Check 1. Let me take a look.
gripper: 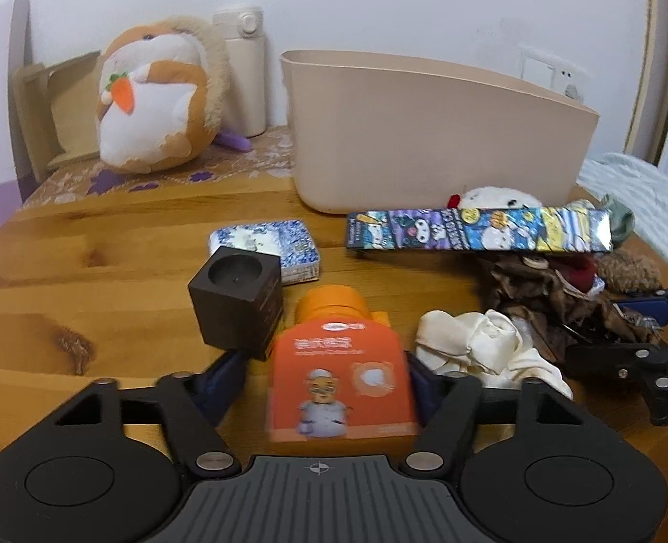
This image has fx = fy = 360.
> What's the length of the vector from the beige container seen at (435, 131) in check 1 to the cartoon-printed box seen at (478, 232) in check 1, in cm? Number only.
8.4
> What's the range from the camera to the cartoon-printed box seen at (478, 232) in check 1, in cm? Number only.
19.1
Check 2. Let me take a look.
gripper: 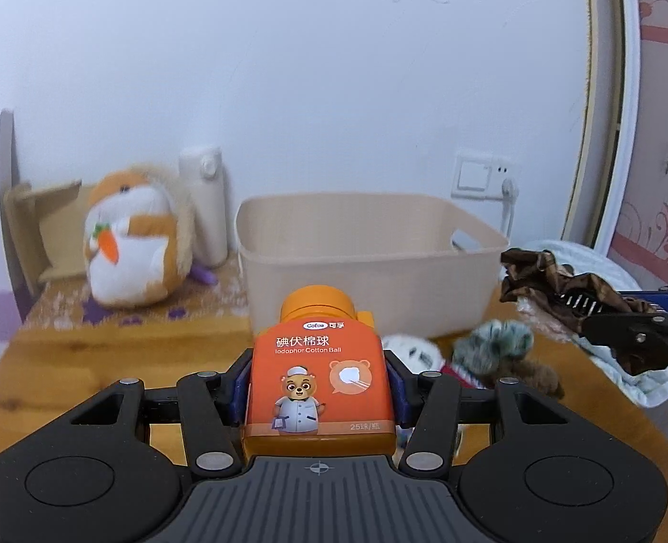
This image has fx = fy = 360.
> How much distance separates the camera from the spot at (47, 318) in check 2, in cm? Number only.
36.5
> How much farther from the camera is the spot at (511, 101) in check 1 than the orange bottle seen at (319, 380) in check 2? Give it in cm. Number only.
10.0
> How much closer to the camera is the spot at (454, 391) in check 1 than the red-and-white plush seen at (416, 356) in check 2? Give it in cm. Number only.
20.2
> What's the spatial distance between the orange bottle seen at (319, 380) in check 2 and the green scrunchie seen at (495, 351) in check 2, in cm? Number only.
26.6
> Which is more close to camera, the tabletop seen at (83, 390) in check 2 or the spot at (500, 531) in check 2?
spot at (500, 531) in check 2
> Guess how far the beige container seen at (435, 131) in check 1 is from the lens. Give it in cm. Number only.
22.8
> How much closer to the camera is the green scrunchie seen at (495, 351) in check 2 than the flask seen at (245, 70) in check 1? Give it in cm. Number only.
6.1
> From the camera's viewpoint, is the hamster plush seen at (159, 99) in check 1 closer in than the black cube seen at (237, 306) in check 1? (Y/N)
N
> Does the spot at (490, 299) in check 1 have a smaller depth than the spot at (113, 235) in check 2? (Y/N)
Y
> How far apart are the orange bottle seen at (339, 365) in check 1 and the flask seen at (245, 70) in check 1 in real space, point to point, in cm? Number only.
39.8
